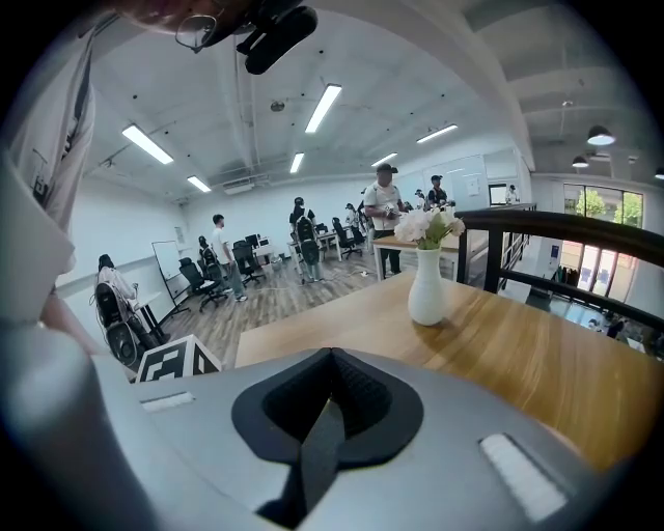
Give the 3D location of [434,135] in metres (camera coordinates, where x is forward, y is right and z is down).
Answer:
(2.728, 2.465, -3.195)

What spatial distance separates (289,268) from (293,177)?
9.898 ft

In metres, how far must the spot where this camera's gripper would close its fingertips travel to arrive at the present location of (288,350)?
0.34

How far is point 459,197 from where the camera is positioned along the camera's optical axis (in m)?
3.58

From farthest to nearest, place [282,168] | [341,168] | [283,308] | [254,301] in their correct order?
1. [341,168]
2. [282,168]
3. [254,301]
4. [283,308]

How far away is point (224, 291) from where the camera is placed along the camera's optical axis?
3275 millimetres

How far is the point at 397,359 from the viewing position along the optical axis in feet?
0.96

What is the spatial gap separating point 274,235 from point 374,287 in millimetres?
5140

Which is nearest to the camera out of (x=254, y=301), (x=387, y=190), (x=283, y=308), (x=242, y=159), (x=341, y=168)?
(x=387, y=190)

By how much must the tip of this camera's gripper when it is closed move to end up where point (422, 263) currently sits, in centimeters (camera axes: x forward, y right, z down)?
(22.3, 21.4, -5.9)

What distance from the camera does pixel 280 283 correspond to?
3.40 m

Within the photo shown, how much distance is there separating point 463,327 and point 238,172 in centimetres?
579.8

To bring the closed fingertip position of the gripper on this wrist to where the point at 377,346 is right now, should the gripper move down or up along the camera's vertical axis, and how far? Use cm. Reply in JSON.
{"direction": "down", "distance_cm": 13.8}

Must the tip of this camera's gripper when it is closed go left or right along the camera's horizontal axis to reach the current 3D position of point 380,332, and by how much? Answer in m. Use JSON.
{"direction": "right", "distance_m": 0.133}

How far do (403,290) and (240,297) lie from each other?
10.635 ft

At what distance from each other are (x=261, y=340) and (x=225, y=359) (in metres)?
1.56

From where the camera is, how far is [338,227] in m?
3.91

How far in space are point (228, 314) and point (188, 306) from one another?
1.82 meters

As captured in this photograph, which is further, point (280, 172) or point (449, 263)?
point (280, 172)

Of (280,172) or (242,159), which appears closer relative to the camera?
(242,159)

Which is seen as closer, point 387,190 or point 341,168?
point 387,190

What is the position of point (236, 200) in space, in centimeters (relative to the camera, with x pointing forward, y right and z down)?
(447.7, -319.2, -218.8)

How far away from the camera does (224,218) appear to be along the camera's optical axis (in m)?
4.49

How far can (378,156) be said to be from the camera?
5233mm

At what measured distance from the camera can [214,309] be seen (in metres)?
2.64

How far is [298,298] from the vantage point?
101.05 inches

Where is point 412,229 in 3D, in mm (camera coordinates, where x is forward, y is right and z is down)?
(314, 173, -81)
